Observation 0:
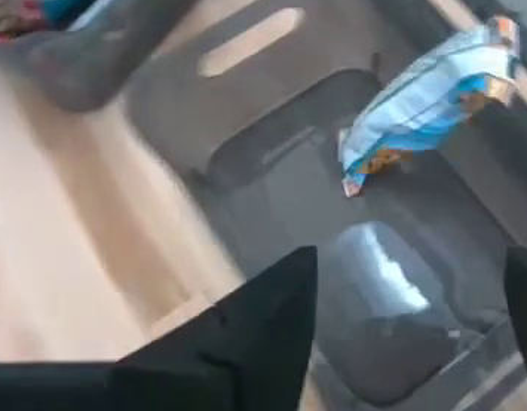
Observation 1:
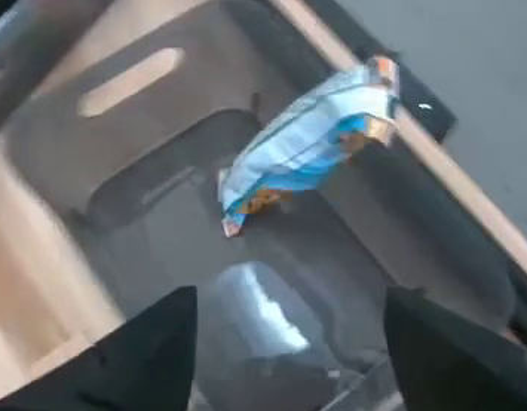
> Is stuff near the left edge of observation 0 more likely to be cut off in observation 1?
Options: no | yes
yes
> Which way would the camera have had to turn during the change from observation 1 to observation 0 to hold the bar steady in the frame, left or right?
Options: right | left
right
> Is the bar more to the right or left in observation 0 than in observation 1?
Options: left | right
right
